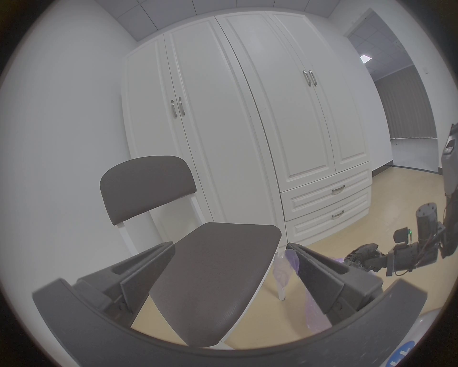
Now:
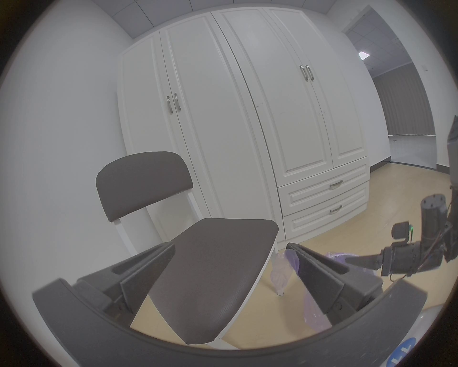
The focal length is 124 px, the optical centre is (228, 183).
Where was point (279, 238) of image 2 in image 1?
[281, 243]
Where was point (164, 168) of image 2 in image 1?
[168, 173]
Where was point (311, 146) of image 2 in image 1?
[314, 151]
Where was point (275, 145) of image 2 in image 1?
[278, 150]
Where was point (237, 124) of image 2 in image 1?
[241, 129]
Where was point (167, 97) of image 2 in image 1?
[172, 101]
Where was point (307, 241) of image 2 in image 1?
[310, 245]
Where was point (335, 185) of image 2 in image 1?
[337, 190]
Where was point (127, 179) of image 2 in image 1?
[131, 183]
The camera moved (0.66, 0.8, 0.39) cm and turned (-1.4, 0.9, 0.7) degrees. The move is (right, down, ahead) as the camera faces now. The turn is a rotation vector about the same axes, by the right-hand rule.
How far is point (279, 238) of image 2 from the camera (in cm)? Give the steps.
In image 1: (281, 243)
Lens distortion: too large to triangulate
Depth by eye ~ 71.9 cm
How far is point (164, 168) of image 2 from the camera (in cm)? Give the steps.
In image 1: (168, 173)
Lens distortion: too large to triangulate
Depth by eye ~ 48.4 cm
